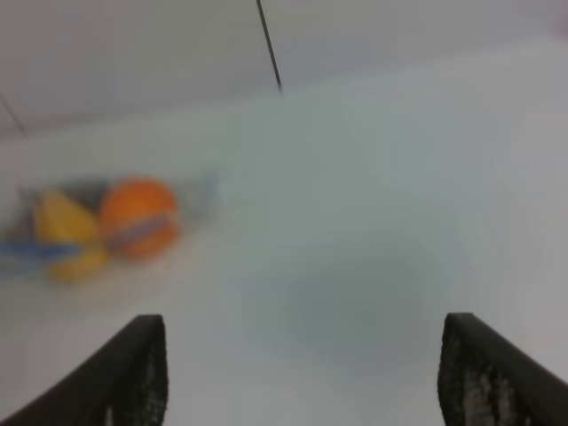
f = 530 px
Robot, is the orange at (117, 209) under 36 inches from your finger tips?
Answer:
Yes.
